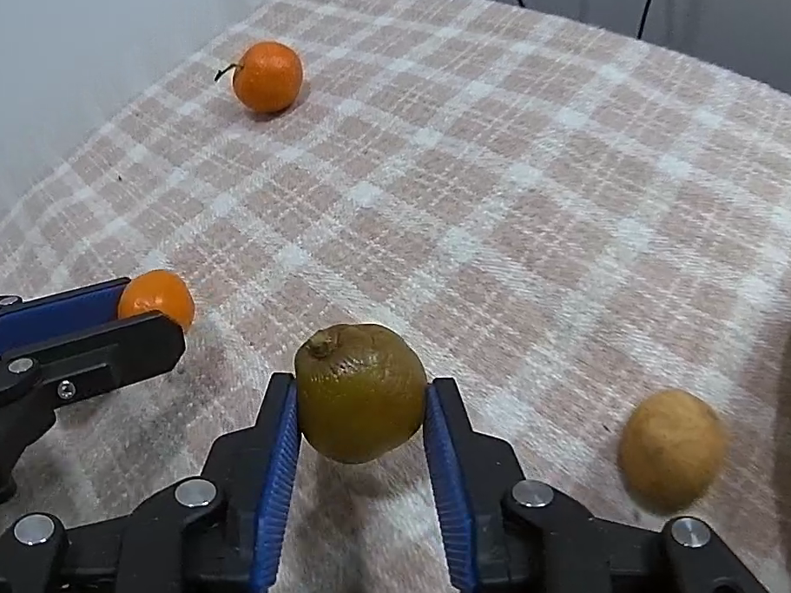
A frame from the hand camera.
From the camera, how far is the small tan fruit @ x=672, y=447? Give it in cm. Number only.
10.2
Measure the straight-line distance from the small orange fruit @ x=157, y=297 to the small tan fruit @ x=672, y=447. Give it in cm. Number only.
15.0
How wide is the olive-green fruit @ x=361, y=386, for grasping purposes? Give it in cm. Number only.
2.8
From this vantage point, how far off is the olive-green fruit @ x=361, y=386? Give it in cm. Number only.
10.9
